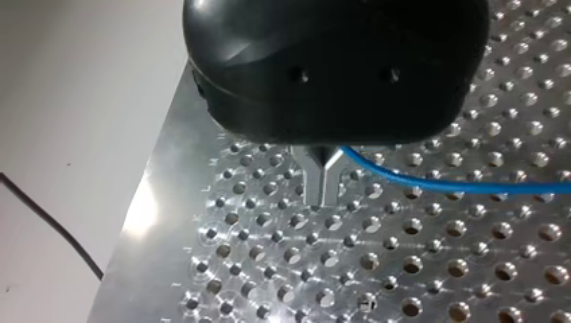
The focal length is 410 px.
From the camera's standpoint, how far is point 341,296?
199 mm

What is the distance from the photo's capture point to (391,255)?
0.202 m

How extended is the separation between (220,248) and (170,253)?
3.1 cm

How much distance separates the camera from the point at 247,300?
0.210 m

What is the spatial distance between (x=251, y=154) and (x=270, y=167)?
0.018 metres

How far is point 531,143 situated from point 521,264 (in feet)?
0.219

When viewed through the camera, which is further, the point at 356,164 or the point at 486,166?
the point at 356,164

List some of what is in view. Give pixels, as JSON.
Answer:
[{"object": "blue cable", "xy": [437, 183]}]

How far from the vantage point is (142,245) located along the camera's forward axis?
245 mm

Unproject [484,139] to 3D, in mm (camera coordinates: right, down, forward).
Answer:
(105, -17, 221)

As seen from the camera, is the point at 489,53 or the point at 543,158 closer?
the point at 543,158

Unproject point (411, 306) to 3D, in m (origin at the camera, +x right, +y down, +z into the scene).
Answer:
(0.056, 0.062, 0.189)

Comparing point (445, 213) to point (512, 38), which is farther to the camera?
point (512, 38)

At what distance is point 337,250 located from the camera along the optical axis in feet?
0.691

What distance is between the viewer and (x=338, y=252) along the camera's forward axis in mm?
210

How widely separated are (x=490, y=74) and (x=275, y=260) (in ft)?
0.541

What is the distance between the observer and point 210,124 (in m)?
0.283

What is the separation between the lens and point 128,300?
22.8cm
